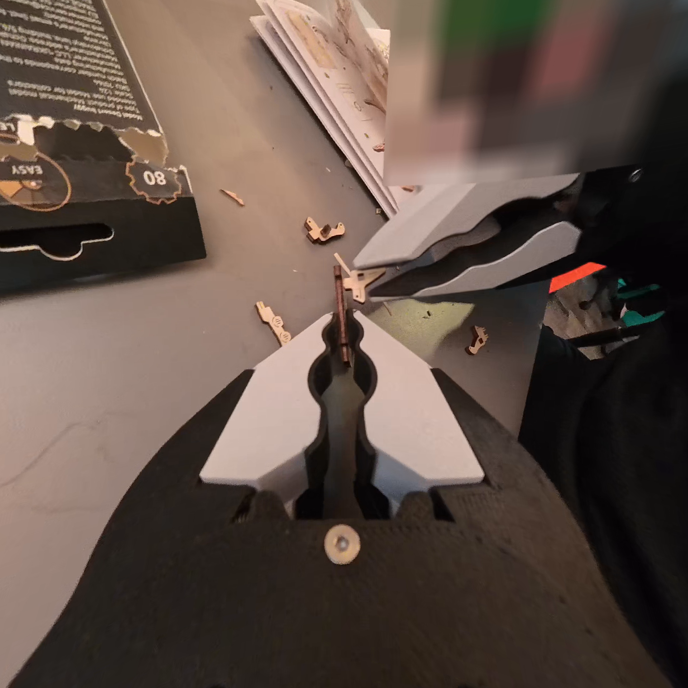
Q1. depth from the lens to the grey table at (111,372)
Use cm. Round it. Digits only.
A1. 11

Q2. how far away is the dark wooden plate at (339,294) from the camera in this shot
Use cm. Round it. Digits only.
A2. 14

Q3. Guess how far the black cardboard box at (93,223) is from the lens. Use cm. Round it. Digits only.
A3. 10

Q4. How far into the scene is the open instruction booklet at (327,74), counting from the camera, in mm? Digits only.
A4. 191

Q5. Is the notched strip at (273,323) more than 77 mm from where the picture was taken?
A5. Yes

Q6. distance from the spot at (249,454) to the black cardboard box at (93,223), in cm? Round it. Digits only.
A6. 10

